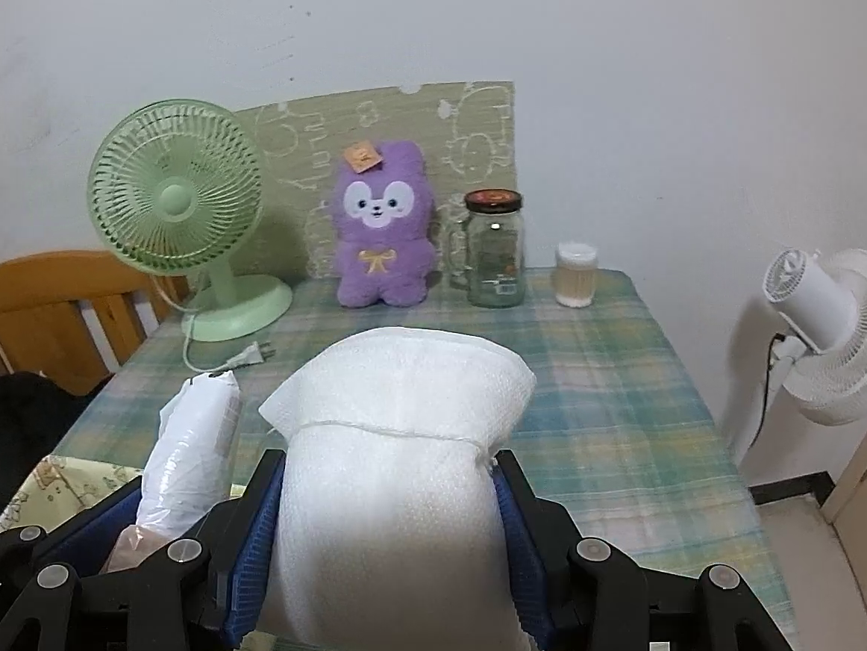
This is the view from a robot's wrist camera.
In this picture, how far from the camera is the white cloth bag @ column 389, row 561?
8.8cm
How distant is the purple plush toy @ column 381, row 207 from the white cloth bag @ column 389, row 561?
52.9cm
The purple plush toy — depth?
57.0cm
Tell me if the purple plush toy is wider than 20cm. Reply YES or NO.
NO
